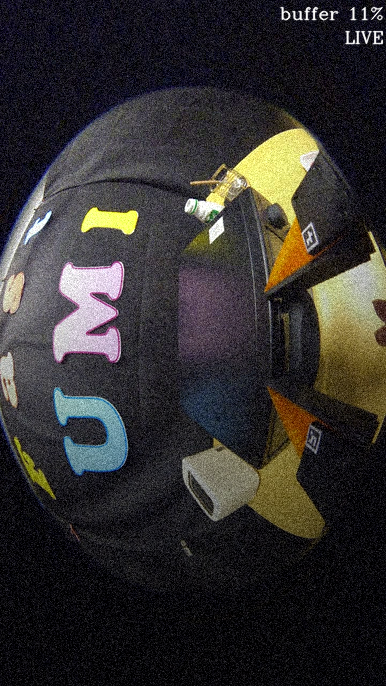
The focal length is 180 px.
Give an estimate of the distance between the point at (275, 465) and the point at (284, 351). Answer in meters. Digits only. 0.340
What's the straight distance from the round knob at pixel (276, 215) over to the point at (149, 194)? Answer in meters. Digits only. 0.900
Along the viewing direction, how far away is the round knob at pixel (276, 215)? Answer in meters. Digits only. 0.151
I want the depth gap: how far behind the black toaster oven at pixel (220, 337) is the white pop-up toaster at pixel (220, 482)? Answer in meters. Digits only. 0.108
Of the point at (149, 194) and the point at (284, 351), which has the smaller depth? point at (284, 351)
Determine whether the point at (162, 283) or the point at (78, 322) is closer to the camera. point at (78, 322)
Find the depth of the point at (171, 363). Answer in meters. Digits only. 0.613
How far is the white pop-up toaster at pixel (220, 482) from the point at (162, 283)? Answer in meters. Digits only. 0.675
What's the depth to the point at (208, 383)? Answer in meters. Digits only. 0.233
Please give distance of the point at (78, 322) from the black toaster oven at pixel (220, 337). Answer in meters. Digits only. 0.546
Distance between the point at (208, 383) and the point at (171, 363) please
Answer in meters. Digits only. 0.402
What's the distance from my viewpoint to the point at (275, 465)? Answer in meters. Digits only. 0.293
